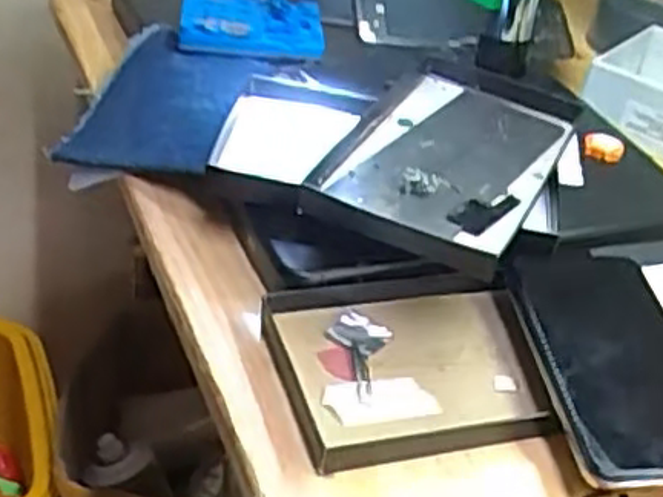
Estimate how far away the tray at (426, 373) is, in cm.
42.6
